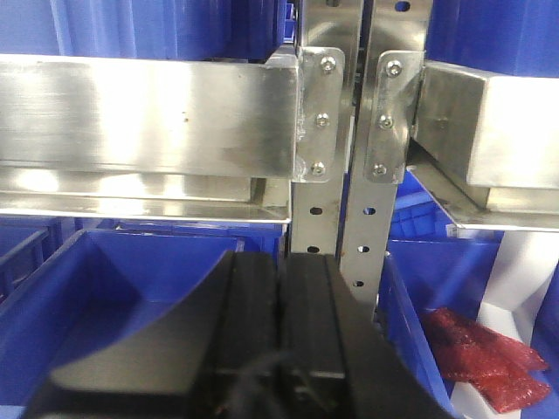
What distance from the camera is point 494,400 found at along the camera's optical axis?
0.718 m

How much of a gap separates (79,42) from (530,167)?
28.3 centimetres

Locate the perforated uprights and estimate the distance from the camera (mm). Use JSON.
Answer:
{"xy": [337, 174], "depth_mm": 417}

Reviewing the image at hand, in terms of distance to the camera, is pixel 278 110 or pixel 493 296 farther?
pixel 493 296

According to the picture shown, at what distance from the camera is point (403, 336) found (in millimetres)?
706

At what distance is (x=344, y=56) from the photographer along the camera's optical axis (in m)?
0.350

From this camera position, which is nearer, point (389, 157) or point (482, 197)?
point (482, 197)

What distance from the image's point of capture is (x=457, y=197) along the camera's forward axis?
0.334 m

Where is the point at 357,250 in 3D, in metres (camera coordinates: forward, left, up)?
(0.459, -0.094, -0.064)

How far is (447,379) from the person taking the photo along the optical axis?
0.786 m

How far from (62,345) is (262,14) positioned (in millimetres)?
703

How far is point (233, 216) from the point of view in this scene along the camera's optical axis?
28.6 cm

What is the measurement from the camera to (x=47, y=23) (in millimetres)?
255

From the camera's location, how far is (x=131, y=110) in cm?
25.1

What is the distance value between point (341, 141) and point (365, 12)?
111 mm

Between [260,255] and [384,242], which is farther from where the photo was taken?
[384,242]

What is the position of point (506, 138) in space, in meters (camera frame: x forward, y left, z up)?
(0.260, -0.142, 0.031)

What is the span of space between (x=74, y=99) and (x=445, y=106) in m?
0.250
